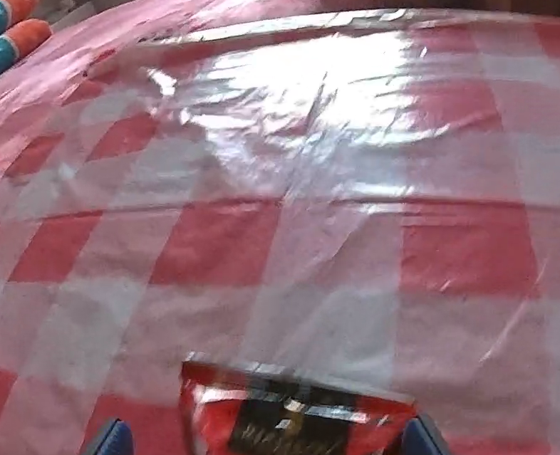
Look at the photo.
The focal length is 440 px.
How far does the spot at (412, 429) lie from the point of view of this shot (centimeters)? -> 10.0 centimeters
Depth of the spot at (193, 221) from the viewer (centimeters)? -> 22.1 centimeters
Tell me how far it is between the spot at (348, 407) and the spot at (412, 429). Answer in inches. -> 0.8 inches
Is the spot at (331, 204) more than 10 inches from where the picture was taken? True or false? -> false
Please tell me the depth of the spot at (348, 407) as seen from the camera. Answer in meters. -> 0.114 meters
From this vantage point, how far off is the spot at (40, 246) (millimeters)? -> 247 millimeters
